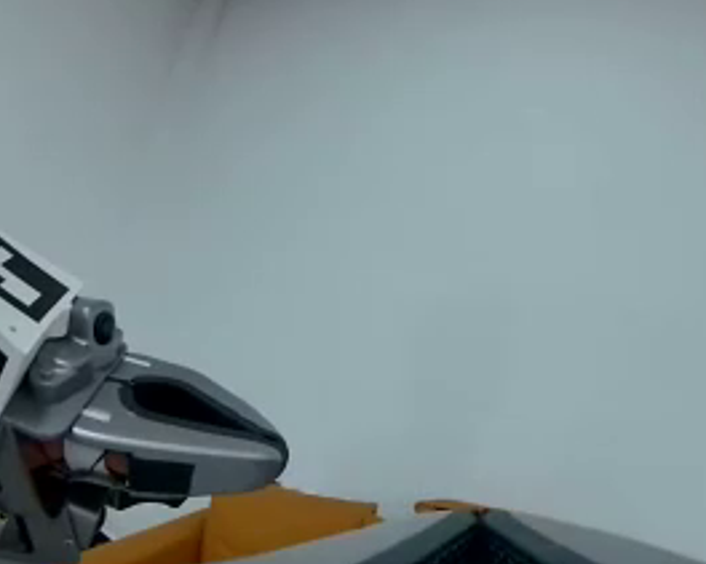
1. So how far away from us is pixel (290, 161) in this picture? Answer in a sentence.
I'd say 1.46 m.
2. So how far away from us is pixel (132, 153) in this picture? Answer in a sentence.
I'd say 1.83 m.
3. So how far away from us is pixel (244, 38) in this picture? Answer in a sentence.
I'd say 1.78 m.
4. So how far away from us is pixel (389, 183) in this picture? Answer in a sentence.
I'd say 1.23 m.
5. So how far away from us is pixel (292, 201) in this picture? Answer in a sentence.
I'd say 1.41 m.
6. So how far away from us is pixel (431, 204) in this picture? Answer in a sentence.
I'd say 1.14 m.
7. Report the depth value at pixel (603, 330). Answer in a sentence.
Pixel (603, 330) sits about 0.83 m away.
